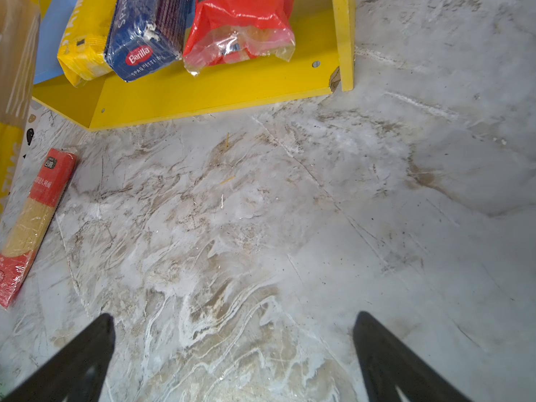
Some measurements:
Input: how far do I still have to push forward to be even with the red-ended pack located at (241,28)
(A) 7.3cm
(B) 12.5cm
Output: B
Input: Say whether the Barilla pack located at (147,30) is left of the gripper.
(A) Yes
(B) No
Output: A
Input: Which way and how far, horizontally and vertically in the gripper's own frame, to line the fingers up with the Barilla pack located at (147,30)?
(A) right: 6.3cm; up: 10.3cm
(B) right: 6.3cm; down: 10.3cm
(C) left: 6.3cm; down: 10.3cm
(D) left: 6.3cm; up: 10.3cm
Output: D
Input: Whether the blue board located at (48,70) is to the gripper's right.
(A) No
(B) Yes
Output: A
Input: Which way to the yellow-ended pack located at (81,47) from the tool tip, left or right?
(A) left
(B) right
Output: A
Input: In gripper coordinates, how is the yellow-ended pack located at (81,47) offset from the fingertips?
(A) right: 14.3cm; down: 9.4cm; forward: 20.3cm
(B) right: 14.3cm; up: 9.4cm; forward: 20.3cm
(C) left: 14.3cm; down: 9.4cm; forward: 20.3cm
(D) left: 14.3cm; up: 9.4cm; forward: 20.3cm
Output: D
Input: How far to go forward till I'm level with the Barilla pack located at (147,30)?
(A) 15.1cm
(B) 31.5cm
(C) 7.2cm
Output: A
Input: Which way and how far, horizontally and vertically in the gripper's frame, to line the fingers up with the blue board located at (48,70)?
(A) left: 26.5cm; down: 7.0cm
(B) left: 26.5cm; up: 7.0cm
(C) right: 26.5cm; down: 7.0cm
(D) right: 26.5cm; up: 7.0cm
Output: B
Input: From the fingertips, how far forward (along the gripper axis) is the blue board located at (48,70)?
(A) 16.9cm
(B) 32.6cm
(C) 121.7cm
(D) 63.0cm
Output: B
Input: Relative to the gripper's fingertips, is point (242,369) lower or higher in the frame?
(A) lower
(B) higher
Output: A
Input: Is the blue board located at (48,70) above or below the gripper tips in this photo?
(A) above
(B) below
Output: A
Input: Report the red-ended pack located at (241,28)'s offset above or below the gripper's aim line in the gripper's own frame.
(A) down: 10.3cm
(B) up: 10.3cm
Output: B
